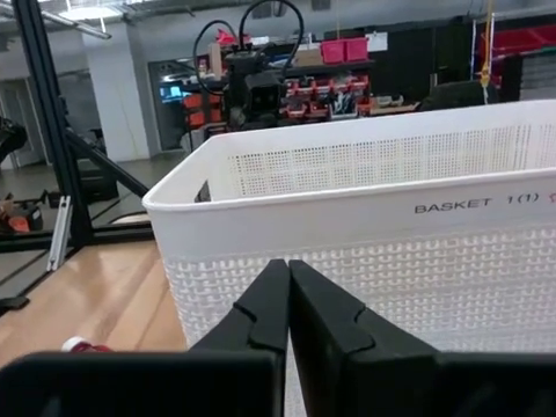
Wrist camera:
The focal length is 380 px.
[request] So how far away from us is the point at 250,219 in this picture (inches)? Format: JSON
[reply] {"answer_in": 5.9}
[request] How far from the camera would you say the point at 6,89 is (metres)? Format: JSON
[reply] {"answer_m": 4.339}
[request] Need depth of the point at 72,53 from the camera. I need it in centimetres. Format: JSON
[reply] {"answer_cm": 456.0}
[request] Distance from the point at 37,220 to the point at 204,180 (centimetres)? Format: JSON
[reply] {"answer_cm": 363.9}
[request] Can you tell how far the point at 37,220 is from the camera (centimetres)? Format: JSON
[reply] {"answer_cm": 324.7}
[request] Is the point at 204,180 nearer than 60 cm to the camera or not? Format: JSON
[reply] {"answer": true}
